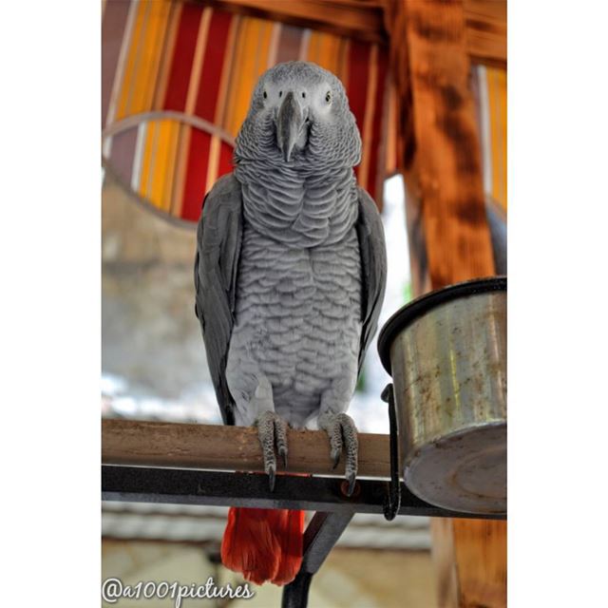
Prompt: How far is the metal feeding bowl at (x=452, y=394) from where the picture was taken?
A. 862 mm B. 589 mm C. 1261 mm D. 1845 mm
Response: B

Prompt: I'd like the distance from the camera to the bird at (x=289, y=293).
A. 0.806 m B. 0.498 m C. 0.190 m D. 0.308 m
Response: A

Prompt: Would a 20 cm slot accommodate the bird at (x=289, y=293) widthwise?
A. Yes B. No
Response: A

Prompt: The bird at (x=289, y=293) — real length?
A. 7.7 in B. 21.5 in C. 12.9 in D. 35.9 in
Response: C

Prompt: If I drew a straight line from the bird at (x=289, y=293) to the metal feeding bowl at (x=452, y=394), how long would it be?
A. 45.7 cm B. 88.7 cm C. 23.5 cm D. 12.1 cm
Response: C

